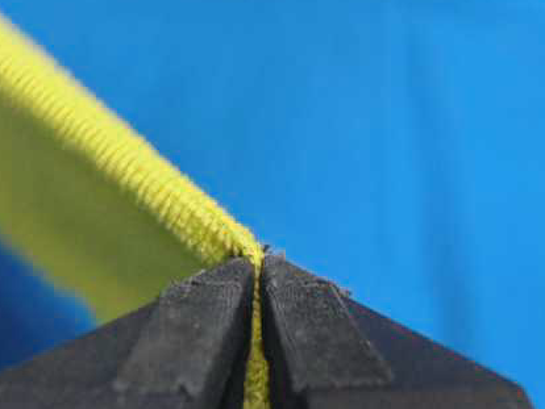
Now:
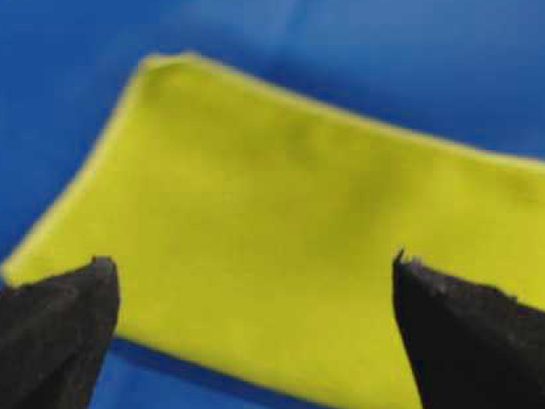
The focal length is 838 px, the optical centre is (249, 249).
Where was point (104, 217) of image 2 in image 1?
out of view
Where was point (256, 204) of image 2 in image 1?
out of view
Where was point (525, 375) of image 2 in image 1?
on the gripper
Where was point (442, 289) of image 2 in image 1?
on the gripper
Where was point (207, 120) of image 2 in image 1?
out of view
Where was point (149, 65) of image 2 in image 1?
out of view
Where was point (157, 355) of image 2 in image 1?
out of view
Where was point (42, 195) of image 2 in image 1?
out of view
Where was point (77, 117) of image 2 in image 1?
out of view
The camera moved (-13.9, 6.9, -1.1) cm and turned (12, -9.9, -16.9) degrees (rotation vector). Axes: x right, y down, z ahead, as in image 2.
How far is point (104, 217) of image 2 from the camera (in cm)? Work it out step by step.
Match in image 1: out of view, so can't triangulate
Depth ≈ 34.8 cm
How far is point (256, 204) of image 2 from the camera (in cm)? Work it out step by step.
Match in image 1: out of view, so can't triangulate
Depth ≈ 35.4 cm
